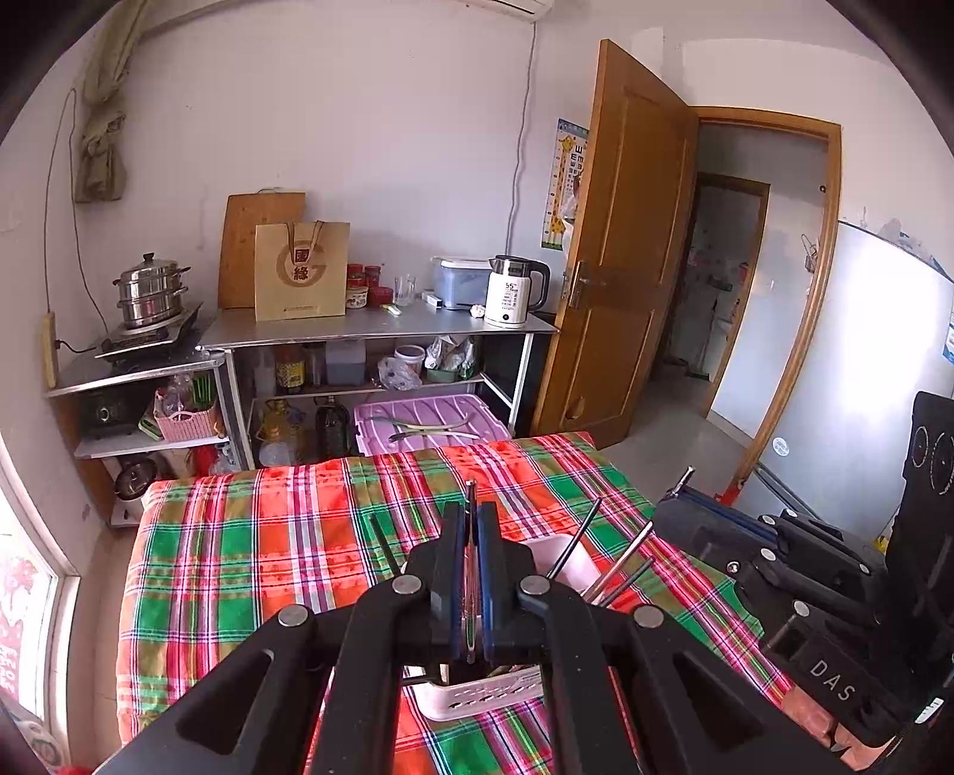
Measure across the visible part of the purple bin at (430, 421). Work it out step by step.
Actual size ≈ 53.6 cm
Edges: (356, 430), (493, 416)
Size in the image = √((493 - 356)² + (430 - 416)²) = 138 px
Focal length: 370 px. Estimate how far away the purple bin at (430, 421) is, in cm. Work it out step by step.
Distance = focal length · actual size / size in the image = 370 · 53.6 / 138 = 143.7 cm
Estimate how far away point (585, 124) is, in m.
1.31
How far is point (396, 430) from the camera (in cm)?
130.3
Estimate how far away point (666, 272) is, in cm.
151.8
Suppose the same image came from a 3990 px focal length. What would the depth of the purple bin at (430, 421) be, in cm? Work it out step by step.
Distance = focal length · actual size / size in the image = 3990 · 53.6 / 138 = 1549.7 cm
